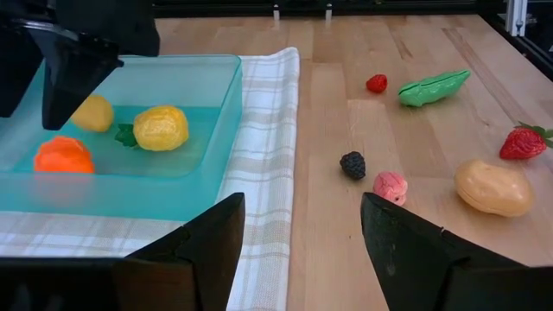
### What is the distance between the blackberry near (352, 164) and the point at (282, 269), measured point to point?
11.5 cm.

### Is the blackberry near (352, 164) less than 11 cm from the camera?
No.

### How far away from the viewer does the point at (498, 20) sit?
51.7 cm.

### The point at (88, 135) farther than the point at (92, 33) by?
12.5 cm.

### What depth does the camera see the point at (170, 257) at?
6.0 cm.

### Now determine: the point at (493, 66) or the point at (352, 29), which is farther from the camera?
The point at (352, 29).

